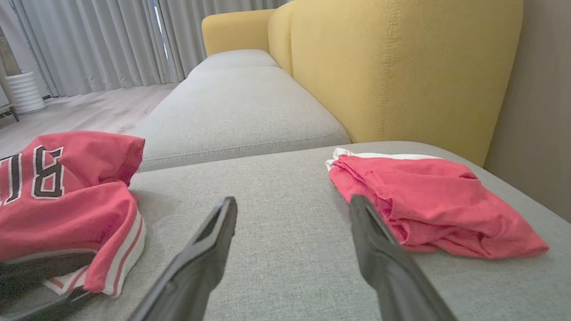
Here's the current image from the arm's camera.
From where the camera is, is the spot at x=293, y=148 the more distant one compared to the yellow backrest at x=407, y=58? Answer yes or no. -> yes
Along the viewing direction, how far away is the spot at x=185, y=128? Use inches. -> 26 inches
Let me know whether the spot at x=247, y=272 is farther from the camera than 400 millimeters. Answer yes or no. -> no
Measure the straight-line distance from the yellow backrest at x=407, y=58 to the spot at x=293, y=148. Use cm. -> 28 centimeters
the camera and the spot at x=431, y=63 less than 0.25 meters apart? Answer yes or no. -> no
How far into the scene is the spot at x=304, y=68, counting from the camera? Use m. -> 1.25 meters
